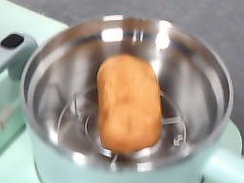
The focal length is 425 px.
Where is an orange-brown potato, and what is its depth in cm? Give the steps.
Location: (128, 103)
Endpoints: (97, 105), (160, 102)
Apparent size = sqrt((160 - 97)^2 + (105 - 102)^2) = 63 px
True size ≈ 4.8 cm
Distance = focal length * true size / apparent size = 425 * 4.8 / 63 = 32.4 cm
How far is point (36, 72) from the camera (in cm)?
33.1
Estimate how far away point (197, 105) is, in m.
0.341
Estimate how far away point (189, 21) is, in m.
0.590
